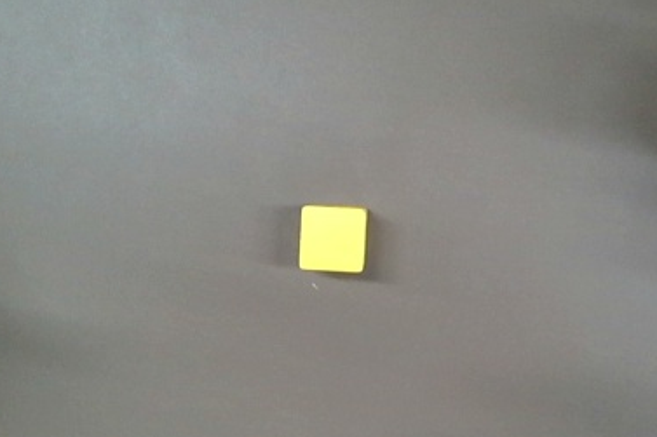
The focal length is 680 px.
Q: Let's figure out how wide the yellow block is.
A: 5.0 cm
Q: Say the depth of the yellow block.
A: 52.0 cm
